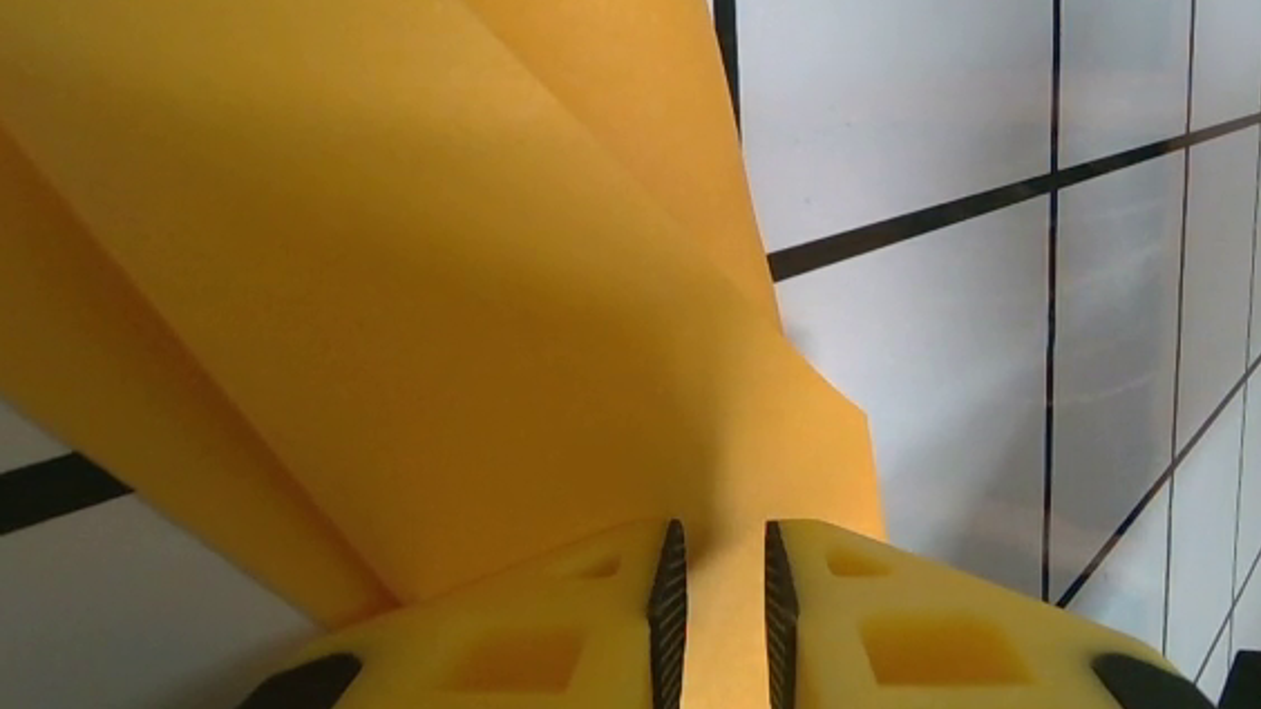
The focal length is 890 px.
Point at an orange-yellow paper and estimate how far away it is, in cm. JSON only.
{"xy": [495, 358], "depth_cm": 7.8}
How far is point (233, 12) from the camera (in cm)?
6.1
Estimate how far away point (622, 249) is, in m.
0.086
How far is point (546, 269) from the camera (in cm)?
8.1
